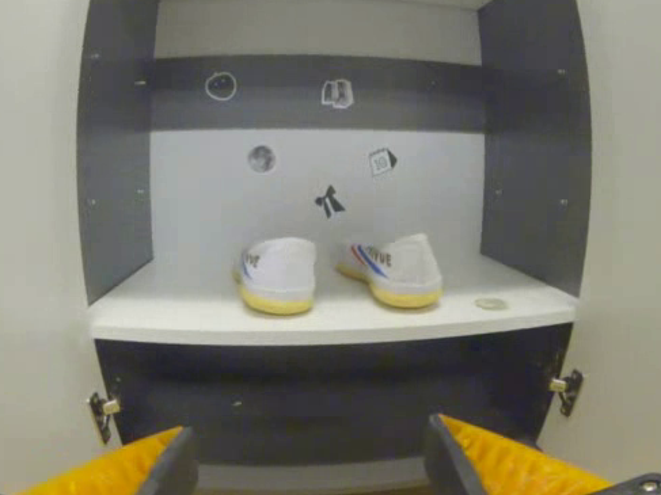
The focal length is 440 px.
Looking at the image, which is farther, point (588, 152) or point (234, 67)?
point (234, 67)

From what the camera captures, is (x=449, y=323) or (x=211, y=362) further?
(x=211, y=362)

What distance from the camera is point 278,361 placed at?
0.67 metres

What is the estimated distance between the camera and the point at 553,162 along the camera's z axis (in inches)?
18.04

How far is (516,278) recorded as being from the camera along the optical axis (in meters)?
0.53

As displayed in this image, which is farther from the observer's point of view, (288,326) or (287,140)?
(287,140)

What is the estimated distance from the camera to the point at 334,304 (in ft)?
1.50

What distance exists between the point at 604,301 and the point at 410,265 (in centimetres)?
20.4

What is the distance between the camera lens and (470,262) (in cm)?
61.9

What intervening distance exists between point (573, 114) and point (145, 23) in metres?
0.57

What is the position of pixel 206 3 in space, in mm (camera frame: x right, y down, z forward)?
(-187, -423, 546)

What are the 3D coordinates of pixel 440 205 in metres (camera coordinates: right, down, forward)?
(0.173, -0.073, 0.662)

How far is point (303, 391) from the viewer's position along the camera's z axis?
0.64 metres

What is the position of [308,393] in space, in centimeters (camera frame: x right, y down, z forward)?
(-3.1, 25.6, 63.0)

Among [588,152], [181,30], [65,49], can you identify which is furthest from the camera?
[181,30]

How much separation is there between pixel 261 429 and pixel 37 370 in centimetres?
35.7

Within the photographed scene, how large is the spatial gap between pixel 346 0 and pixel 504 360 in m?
0.65

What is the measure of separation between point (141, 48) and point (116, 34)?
103 mm

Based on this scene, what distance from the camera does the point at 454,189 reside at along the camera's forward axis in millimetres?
657

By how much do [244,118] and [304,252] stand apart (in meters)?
0.30

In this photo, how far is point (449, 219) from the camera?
0.67 meters

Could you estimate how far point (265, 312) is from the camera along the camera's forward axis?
1.415ft

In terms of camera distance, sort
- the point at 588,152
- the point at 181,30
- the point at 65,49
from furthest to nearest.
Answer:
1. the point at 181,30
2. the point at 588,152
3. the point at 65,49
